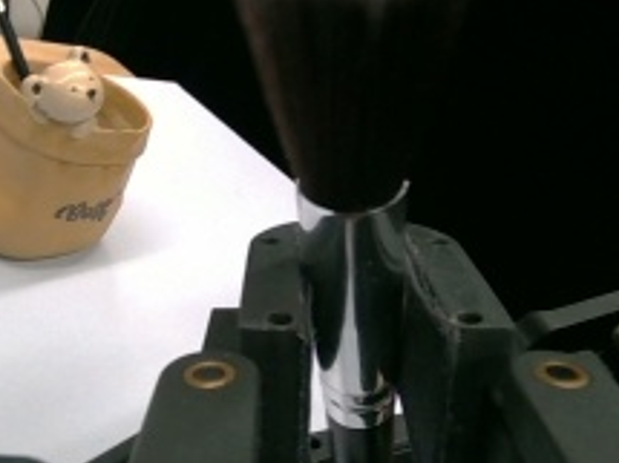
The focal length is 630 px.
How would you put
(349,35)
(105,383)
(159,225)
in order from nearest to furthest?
(349,35) → (105,383) → (159,225)

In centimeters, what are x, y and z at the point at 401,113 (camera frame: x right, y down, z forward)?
(1.0, -1.4, 7.2)

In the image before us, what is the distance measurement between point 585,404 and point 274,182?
1.569 feet

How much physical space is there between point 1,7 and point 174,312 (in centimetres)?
16.7

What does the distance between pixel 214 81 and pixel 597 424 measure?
4.166 feet

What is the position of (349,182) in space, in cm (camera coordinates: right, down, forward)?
(0.5, -0.6, 7.7)

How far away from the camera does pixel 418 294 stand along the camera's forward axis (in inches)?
3.37

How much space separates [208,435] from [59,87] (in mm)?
226

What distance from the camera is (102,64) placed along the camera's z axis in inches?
23.29

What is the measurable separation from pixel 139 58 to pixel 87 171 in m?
1.171

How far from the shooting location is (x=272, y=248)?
0.096m

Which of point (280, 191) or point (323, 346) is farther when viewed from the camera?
point (280, 191)

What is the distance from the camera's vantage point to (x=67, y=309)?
288mm

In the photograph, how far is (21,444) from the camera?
21.9 cm

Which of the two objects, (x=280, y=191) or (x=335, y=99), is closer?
(x=335, y=99)

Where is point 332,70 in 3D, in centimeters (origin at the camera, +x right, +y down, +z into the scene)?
(0.2, -1.8, 6.9)

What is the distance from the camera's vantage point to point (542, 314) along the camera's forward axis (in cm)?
16.9

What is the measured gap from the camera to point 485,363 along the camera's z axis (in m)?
0.077

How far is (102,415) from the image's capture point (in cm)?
24.8

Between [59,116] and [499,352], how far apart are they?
0.231 meters

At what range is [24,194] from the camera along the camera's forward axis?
27.7cm

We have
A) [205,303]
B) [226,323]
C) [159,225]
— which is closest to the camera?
[226,323]

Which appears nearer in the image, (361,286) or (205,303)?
(361,286)
